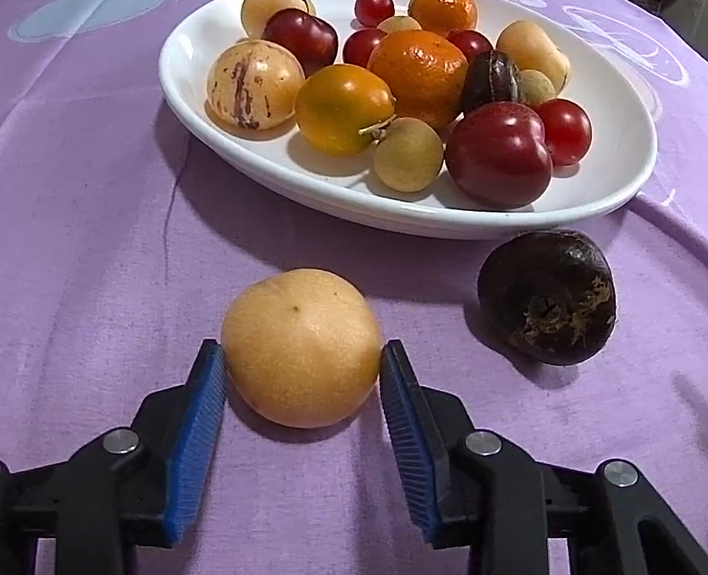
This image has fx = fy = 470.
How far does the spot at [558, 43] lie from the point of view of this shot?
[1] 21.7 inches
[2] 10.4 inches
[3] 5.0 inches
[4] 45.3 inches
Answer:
2
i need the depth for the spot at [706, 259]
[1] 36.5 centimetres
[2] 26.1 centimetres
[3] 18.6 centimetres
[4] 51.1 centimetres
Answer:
3
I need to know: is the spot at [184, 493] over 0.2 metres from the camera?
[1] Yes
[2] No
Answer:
2
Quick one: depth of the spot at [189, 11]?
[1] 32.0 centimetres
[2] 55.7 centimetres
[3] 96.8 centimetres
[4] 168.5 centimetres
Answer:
1
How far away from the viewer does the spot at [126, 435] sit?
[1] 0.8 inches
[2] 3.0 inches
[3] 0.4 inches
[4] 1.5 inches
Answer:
2
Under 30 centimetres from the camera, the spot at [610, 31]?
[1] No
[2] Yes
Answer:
1
